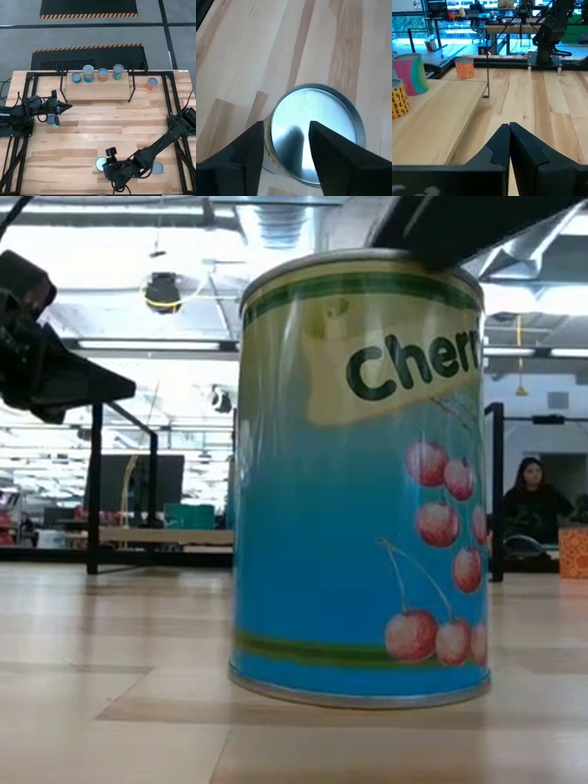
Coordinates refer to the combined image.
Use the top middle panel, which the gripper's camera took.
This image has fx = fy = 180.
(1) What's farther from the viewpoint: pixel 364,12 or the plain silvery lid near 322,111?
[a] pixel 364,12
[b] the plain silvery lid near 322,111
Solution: a
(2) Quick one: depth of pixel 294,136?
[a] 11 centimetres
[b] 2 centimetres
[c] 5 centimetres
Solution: a
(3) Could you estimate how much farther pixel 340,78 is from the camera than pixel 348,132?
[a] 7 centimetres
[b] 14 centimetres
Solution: b
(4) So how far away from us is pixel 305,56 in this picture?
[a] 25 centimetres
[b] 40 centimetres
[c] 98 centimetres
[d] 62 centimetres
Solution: a
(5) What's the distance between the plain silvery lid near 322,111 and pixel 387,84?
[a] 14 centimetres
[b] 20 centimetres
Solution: b
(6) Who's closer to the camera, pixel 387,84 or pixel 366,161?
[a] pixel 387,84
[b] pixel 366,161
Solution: b
